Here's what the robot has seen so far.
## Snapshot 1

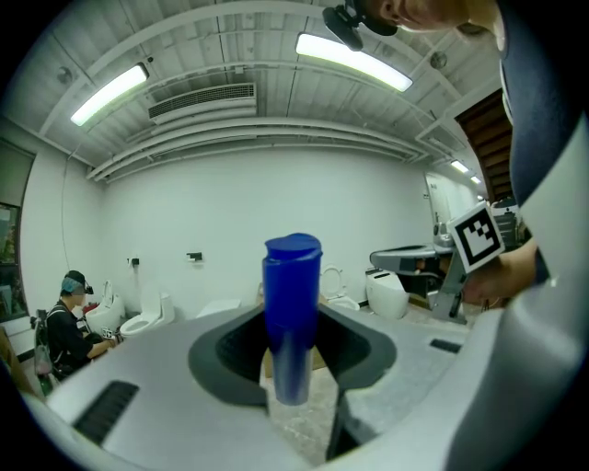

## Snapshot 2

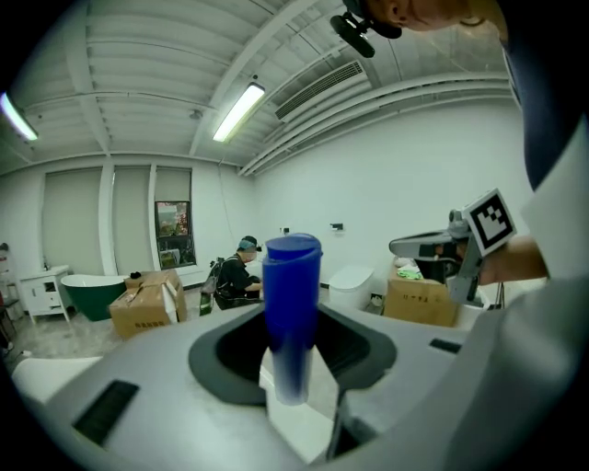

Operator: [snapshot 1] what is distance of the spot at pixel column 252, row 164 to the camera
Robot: About 1.73 m
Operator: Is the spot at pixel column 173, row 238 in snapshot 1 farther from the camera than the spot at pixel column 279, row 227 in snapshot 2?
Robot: No
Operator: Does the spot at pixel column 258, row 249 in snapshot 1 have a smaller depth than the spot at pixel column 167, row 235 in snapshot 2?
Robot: Yes
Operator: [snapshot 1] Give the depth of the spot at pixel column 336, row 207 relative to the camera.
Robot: About 1.89 m
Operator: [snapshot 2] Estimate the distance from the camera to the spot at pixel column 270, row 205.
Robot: About 3.06 m
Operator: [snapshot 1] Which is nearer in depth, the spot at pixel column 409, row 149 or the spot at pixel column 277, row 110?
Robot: The spot at pixel column 277, row 110
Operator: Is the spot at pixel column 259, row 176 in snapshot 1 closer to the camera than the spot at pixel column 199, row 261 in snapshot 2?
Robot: Yes
